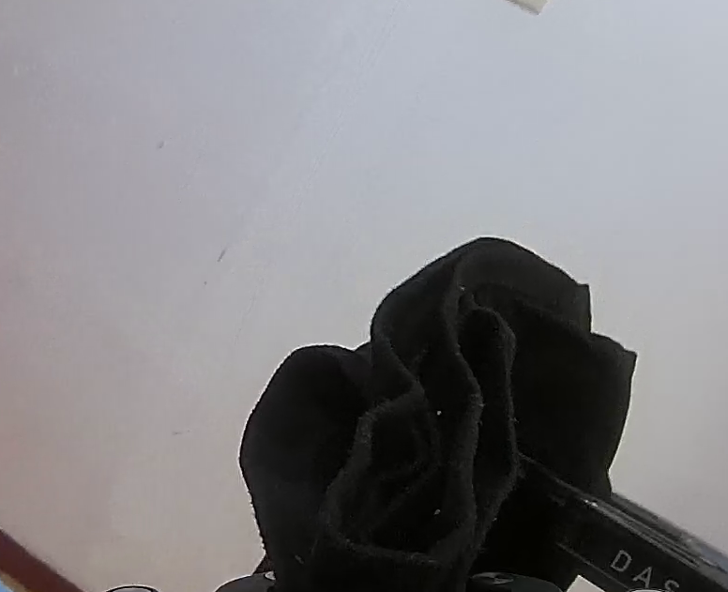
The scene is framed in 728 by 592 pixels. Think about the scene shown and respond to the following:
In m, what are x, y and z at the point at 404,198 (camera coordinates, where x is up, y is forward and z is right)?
(0.156, 1.115, 0.064)

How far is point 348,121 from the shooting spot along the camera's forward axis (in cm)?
112.4

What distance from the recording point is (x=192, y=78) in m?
1.152

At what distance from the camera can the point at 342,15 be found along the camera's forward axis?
44.40 inches

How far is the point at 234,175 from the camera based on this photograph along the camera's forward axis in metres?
1.142

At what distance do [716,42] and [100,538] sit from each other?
1.401 meters

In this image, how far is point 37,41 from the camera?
1.189 m

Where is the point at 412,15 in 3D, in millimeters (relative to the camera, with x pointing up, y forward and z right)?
(473, 1116, 77)

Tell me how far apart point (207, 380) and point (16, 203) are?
0.500 m

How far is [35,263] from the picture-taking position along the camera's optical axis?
1178 millimetres

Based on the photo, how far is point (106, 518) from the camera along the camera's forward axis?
115.9cm

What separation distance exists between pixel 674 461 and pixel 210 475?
77.9 centimetres

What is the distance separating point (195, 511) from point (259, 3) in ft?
2.891

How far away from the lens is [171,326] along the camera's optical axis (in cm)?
114.9

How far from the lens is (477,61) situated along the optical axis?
3.626 ft

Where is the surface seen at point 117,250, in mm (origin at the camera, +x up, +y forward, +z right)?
(84, 1160, -421)

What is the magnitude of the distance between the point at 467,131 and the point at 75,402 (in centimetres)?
81.1

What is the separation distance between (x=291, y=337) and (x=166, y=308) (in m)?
0.220
